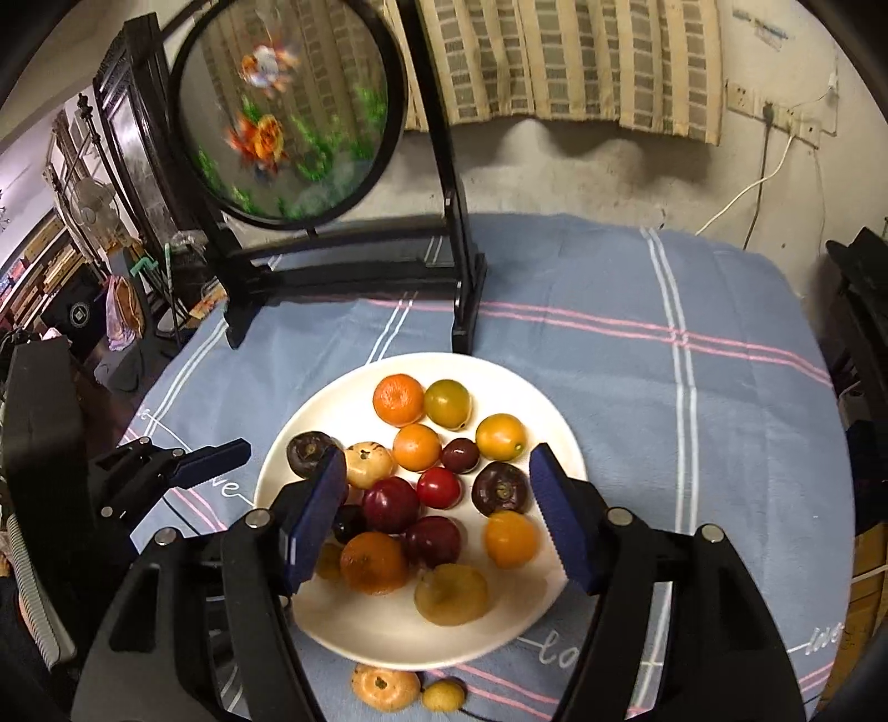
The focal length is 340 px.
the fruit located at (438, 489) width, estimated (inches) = 1.3
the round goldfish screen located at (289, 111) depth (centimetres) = 23.5
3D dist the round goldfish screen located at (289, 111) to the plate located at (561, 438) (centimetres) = 37.2
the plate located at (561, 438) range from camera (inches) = 9.1
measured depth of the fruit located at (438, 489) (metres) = 0.224
